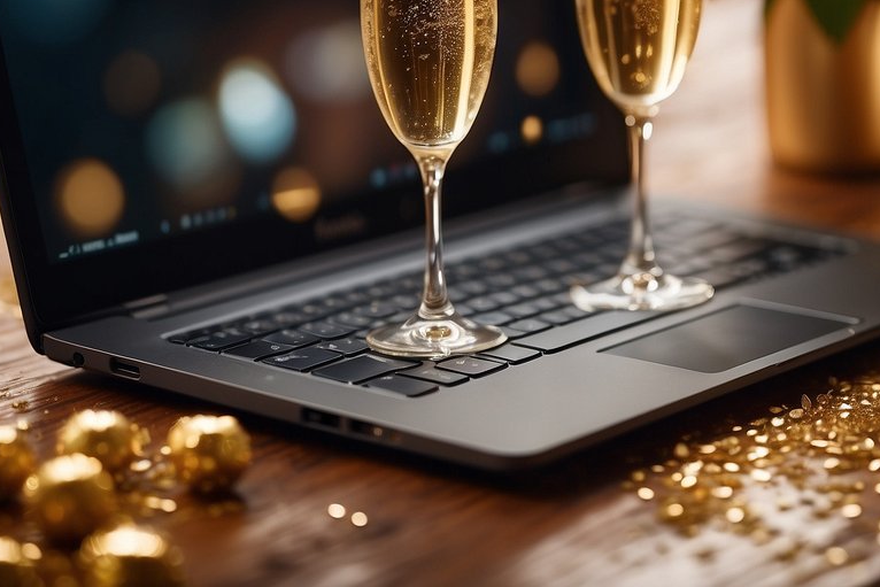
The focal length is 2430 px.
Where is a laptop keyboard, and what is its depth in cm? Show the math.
Pixel: (491, 303)
Opposite edges: (168, 337), (825, 247)
Span in the image = √((825 - 168)² + (337 - 247)²) = 663 px
True span ≈ 28.2 cm
Distance = focal length × true span / span in the image = 2430 × 28.2 / 663 = 103.4 cm
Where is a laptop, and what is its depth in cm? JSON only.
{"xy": [276, 120], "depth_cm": 109.1}
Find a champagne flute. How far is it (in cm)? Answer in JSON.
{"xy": [429, 55], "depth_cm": 96.1}
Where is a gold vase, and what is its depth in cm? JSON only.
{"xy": [846, 85], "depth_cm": 130.8}
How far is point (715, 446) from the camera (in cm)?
91.5
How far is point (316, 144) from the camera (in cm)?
110.4
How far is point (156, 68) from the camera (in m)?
1.050
